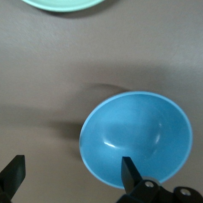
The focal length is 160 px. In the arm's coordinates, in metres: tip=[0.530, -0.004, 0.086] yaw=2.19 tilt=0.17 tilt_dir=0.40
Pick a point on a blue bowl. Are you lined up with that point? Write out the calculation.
Blue bowl: pixel (136, 137)
Spot straight below the gripper: (79, 127)
Offset right in the picture ≈ 0.089 m
Offset up in the picture ≈ -0.015 m
Picture right, in the arm's axes = (cos(yaw), sin(yaw)) = (cos(2.19), sin(2.19)) = (-0.580, 0.814)
Picture up, in the arm's axes = (-sin(yaw), cos(yaw)) = (-0.814, -0.580)
Move = offset right · picture right + offset up · picture up = 0.089 · (-0.580, 0.814) + (-0.015) · (-0.814, -0.580) = (-0.039, 0.081) m
Target = tip + move = (0.530, -0.004) + (-0.039, 0.081) = (0.491, 0.077) m
Length of the move = √((-0.039)² + 0.081²) = 0.090 m
Lined up (within 0.02 m)? 0.090 ≥ 0.02, so no
